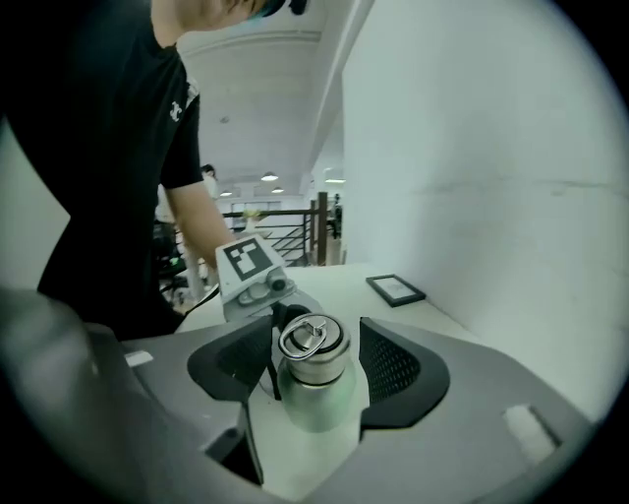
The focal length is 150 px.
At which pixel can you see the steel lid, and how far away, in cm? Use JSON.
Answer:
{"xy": [313, 340], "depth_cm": 8.1}

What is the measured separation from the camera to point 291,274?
54.0 centimetres

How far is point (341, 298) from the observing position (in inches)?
14.90

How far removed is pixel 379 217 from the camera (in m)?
0.565

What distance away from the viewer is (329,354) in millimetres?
75

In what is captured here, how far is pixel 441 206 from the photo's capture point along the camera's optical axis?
0.282 m

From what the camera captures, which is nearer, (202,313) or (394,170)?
(202,313)

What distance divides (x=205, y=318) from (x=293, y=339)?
1.039ft

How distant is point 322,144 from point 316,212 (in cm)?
117.5

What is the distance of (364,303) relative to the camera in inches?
13.90

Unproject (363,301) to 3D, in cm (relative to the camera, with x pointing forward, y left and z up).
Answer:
(36.0, -12.6, -14.4)

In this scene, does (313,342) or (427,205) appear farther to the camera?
(427,205)

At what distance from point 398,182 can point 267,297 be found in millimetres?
504

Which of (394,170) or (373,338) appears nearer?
(373,338)

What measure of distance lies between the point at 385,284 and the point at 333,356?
40.1cm

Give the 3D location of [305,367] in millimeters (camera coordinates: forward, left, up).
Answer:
(75, 6, -74)

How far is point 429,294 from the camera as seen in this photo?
0.325 m

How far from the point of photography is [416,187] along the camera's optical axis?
14.11 inches
